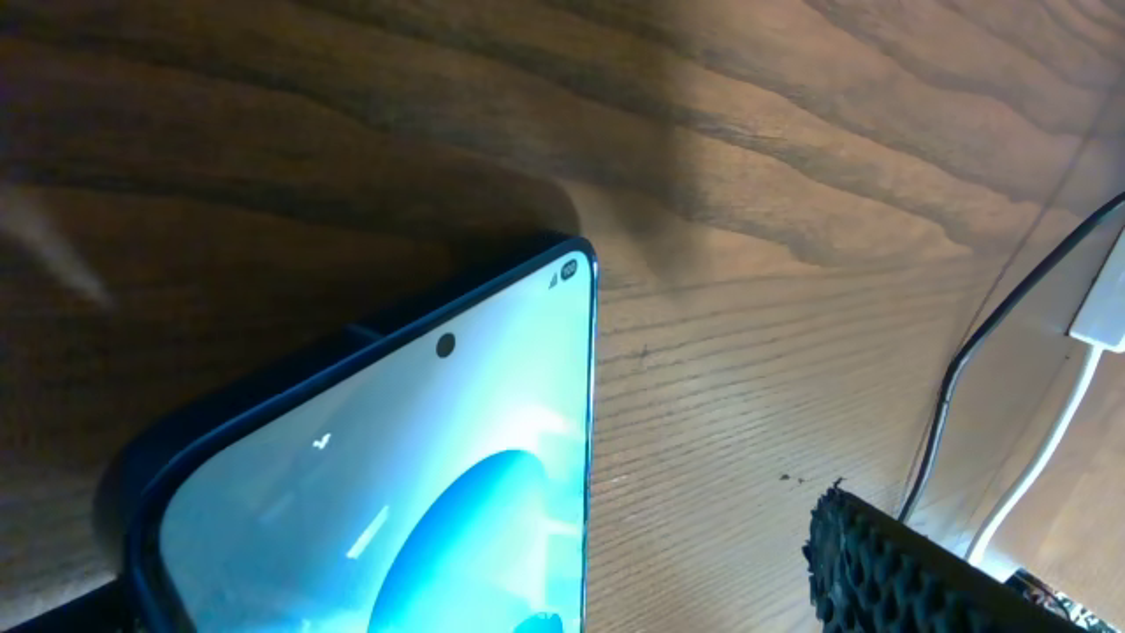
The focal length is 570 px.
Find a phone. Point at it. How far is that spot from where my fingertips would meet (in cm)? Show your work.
Where the fingertips would meet: pixel (561, 519), depth: about 9.5 cm
Phone: pixel (354, 498), depth: about 8.1 cm
Forward = object depth - fingertip depth = 8.1 - 9.5 = -1.4 cm
Right of the fingertips: about -3.0 cm
Down from the fingertips: about -0.8 cm
Total distance = sqrt(forward^2 + right^2 + down^2) = sqrt((-1.4)^2 + (-3.0)^2 + (-0.8)^2) = 3.4 cm
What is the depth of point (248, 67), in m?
0.07
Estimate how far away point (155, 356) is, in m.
0.07
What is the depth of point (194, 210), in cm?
6.9
